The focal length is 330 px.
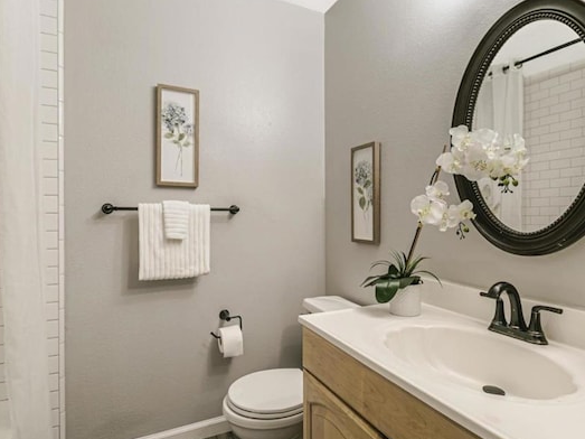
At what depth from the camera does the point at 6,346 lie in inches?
45.6

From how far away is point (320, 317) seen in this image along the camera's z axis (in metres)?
1.15

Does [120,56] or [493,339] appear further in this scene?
[120,56]

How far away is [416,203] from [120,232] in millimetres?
1386

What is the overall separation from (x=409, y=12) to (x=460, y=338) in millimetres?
1348

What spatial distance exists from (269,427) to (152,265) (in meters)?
0.90

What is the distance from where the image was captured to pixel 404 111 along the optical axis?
1478 mm

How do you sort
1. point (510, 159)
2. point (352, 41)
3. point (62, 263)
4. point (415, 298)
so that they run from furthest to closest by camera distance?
point (352, 41)
point (62, 263)
point (415, 298)
point (510, 159)

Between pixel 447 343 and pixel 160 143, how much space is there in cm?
155

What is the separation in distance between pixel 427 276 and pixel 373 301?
429 millimetres

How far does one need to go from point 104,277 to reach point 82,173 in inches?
19.9

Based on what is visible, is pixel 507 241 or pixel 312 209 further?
pixel 312 209

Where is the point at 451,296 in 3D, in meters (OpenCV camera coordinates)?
(0.59, 0.28, 1.21)

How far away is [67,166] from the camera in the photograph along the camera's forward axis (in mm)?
1555

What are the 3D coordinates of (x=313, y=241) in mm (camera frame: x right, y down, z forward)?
(137, 139, 2107)

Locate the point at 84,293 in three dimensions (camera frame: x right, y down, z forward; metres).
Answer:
(-0.98, 0.35, 1.59)

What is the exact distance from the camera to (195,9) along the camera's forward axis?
180 cm

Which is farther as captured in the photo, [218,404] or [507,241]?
[218,404]

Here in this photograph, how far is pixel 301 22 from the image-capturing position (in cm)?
207

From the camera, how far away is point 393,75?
1548 millimetres

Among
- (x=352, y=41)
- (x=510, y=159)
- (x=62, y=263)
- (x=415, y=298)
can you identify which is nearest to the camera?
(x=510, y=159)

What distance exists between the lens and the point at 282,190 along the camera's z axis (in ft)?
6.65

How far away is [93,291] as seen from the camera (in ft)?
5.27
